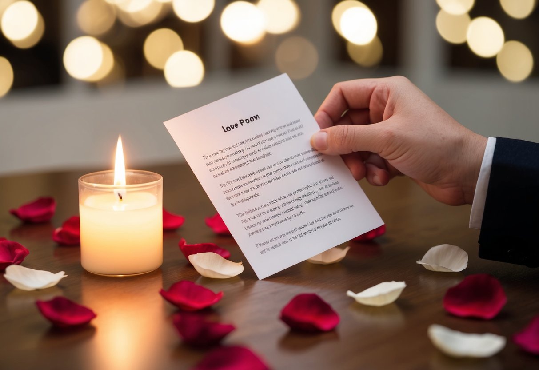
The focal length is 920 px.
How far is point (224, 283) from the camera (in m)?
0.70
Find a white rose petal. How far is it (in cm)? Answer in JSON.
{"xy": [465, 342], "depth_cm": 58.8}
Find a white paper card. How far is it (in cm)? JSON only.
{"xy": [273, 176], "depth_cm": 75.2}
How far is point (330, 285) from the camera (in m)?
0.70
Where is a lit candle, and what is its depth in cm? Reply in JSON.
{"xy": [121, 220], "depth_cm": 70.2}
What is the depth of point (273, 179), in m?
0.75
